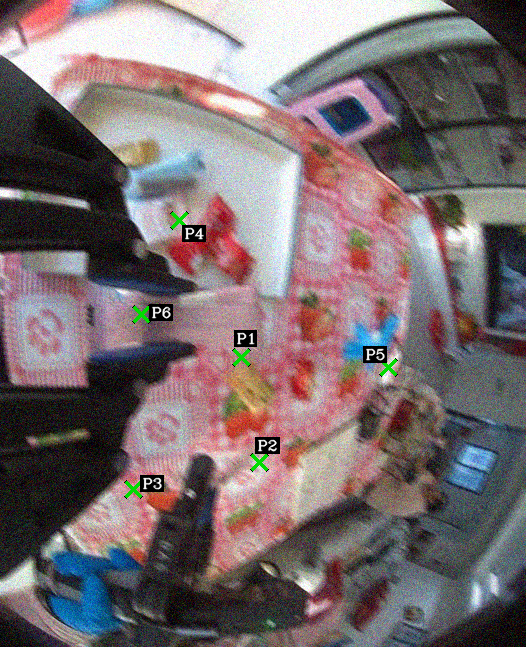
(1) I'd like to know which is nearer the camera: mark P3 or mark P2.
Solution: mark P3
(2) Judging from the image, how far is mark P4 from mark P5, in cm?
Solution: 55.2
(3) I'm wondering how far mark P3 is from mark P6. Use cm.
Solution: 28.3
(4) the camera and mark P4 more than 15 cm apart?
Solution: yes
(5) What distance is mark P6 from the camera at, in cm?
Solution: 10.9
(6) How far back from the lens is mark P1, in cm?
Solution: 31.0
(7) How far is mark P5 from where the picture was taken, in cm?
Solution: 53.1
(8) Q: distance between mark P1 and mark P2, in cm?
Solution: 19.0
